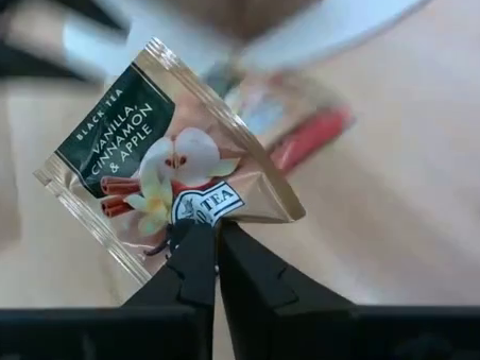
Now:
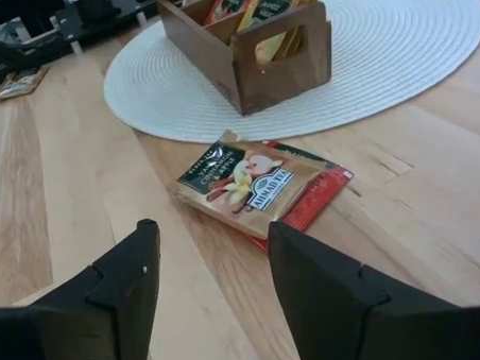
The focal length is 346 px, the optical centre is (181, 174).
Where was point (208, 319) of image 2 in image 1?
hidden
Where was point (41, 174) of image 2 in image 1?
[5, 132]
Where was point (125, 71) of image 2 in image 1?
hidden
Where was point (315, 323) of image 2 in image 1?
on the gripper
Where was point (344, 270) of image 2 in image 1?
on the gripper
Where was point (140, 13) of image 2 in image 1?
out of view
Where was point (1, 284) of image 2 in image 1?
out of view
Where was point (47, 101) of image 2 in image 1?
hidden
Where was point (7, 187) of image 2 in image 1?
out of view
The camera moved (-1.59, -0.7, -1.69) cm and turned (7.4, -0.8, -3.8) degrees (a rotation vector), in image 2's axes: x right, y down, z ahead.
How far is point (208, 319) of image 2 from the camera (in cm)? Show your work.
In image 1: hidden, so can't triangulate
Depth by eye: about 16.5 cm
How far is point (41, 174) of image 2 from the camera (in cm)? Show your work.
In image 1: (5, 132)
Lens distortion: small
Corrected for the turn = (5, 132) rotated by (-7.4, 0.8, 3.8) degrees = (14, 166)
Disparity in x = 14 - 41 = -27 px
Pixels from centre = 14 - 181 = -167 px
Depth = (focal length * move right - pixels from centre * move ahead) / disparity = (346 * (-1.59) - (-167) * (-1.69)) / (-27) = (-550.14 - 282.23) / (-27) = -832.37 / (-27) = 30.8 cm
